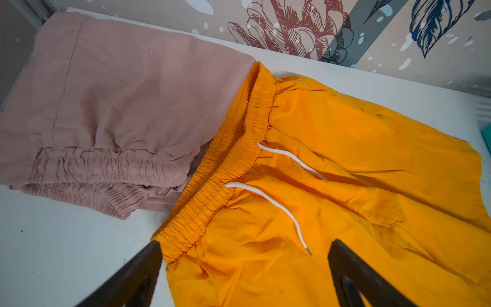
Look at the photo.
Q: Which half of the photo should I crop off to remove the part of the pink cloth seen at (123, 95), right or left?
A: left
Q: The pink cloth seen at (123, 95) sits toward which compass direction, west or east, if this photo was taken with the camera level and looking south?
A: east
